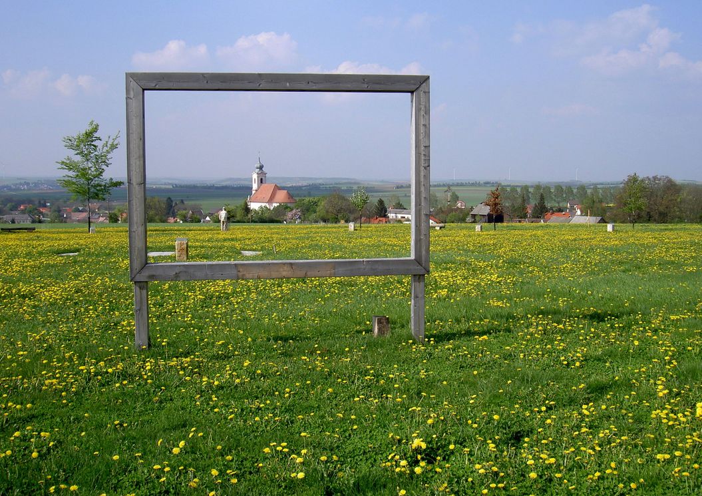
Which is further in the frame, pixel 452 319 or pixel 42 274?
pixel 42 274

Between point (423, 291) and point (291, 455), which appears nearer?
point (291, 455)

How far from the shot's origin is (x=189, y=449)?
4875 millimetres

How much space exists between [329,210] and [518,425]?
51.9 m

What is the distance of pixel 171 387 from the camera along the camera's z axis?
643cm

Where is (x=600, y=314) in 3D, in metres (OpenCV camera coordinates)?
(4.18, 1.12, 10.00)

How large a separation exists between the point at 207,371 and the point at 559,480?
4.13m

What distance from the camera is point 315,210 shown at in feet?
170

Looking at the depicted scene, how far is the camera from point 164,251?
22078 mm

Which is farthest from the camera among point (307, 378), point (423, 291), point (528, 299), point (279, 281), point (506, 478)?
point (279, 281)

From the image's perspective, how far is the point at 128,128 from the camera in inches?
300

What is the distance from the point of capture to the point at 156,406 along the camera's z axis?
586 cm

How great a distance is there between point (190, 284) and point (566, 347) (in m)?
8.78

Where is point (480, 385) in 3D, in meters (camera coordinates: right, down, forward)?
(1.38, 1.47, 6.36)

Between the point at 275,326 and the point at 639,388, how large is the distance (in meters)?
5.18

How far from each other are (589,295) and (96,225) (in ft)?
176

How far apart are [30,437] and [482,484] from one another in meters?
3.79

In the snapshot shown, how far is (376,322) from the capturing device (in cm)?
860

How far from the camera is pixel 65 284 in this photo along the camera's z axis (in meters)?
13.9

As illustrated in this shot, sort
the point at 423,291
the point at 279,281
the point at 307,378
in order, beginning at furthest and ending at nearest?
the point at 279,281
the point at 423,291
the point at 307,378

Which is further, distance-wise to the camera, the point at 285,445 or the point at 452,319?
the point at 452,319

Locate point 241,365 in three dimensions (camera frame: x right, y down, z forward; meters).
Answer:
(-1.32, 1.42, 7.18)

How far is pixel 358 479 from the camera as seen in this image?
4.36 metres
